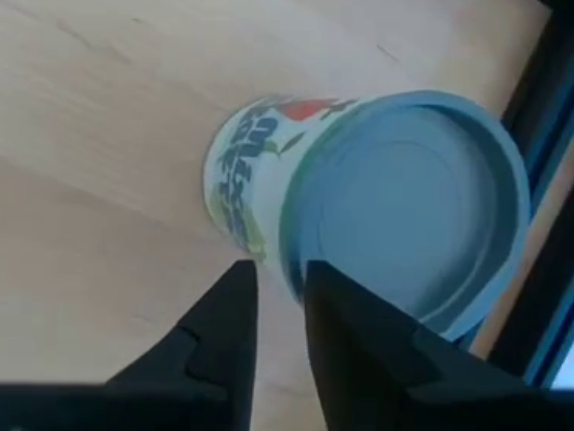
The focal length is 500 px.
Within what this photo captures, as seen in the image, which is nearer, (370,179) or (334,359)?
(334,359)

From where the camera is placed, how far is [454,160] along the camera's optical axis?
130 mm

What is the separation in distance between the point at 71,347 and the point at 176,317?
0.130 feet

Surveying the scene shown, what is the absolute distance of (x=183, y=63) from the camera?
0.170 meters

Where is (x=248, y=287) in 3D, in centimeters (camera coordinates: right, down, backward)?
(-0.7, 1.3, -9.2)

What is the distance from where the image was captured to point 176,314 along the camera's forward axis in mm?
188

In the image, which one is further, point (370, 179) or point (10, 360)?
point (10, 360)

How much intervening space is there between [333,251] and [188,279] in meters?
0.083

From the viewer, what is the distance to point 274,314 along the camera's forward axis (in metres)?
0.204

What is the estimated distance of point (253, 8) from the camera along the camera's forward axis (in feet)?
0.576

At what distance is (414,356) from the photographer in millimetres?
69

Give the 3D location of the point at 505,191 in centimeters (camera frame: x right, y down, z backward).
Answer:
(5.6, -0.6, -13.6)

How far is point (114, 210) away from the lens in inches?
6.72

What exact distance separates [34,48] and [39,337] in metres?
0.100

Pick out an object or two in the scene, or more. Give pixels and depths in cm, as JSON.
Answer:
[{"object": "can", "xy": [383, 210], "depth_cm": 12.5}]

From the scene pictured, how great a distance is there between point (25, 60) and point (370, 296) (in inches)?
5.18

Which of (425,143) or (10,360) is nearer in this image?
(425,143)

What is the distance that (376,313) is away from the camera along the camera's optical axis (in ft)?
0.272
